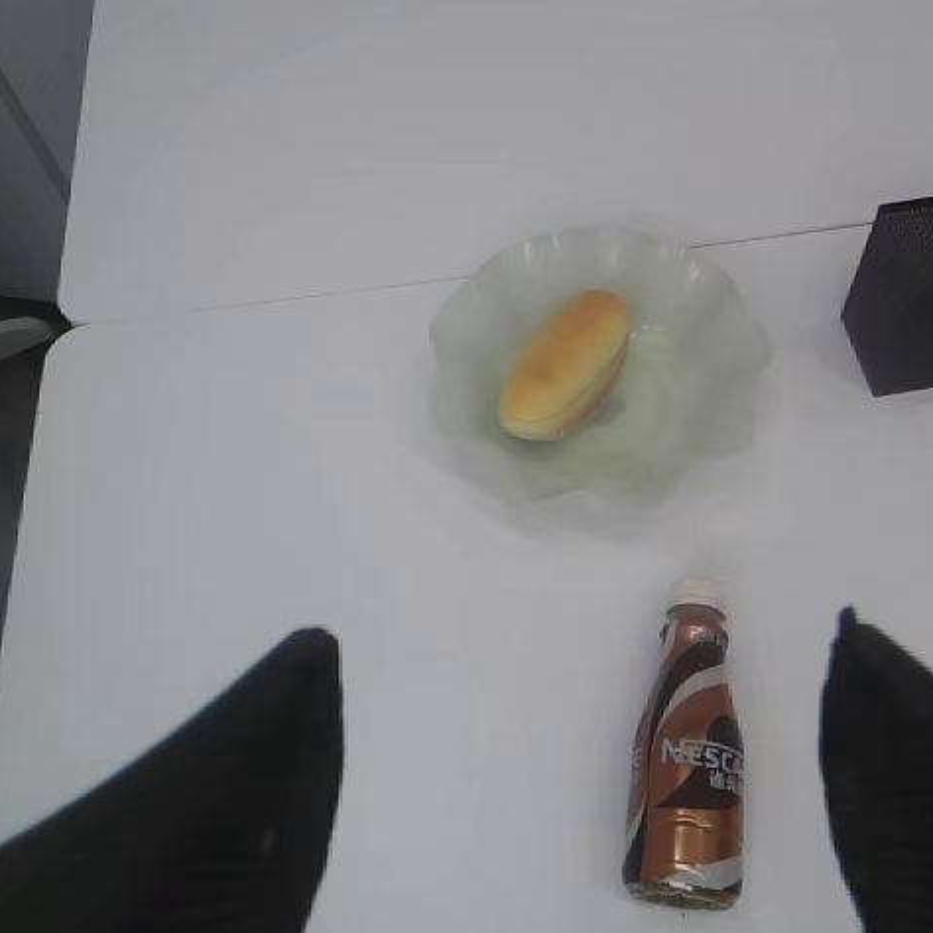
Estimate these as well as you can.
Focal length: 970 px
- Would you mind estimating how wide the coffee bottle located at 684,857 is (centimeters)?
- around 5.4 centimeters
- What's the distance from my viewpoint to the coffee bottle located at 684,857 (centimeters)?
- around 45.7 centimeters
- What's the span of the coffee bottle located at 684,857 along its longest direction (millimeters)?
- around 166 millimeters
